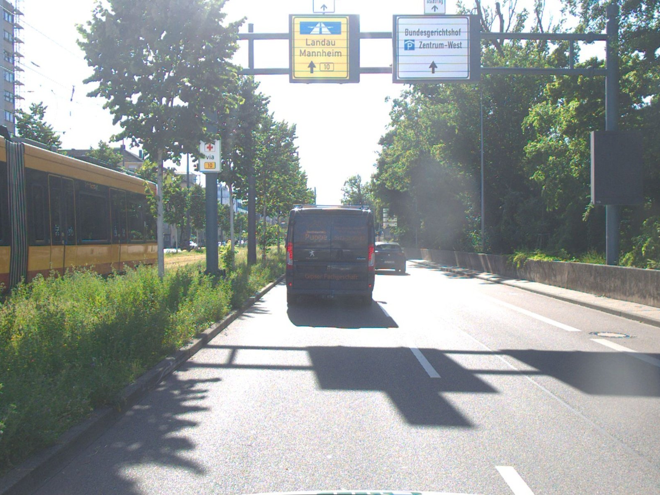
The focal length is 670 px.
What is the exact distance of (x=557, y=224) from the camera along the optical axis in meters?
32.0

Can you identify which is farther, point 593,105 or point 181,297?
point 593,105

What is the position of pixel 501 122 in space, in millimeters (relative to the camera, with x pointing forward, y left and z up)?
(34697, -8947, 6209)

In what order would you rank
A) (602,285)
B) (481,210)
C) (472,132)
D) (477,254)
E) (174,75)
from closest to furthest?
(174,75)
(602,285)
(477,254)
(472,132)
(481,210)

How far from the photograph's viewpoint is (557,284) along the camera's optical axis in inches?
832

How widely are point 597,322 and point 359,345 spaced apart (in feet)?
18.0

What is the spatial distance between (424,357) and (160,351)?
11.0 ft

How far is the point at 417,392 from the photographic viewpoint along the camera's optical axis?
663 cm

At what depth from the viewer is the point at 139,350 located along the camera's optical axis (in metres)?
7.75

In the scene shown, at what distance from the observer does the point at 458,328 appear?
11.5 m

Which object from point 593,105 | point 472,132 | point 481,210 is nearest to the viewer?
point 593,105

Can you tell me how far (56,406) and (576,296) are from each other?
48.6ft

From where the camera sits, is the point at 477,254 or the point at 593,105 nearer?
the point at 593,105

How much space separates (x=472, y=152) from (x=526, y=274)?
41.5 feet

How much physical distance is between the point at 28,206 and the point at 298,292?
6.03 metres

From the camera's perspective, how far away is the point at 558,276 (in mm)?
21233

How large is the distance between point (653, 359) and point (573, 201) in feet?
56.1

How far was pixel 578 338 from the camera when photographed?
10500 millimetres

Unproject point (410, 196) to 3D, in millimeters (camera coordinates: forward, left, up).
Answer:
(63362, -7692, 4623)

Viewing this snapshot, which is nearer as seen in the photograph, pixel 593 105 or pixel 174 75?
pixel 174 75

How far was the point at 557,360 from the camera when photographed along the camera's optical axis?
8.58 metres

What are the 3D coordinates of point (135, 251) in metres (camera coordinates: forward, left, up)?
(21.50, 6.27, -0.12)

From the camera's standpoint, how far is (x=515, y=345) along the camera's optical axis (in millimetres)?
9608
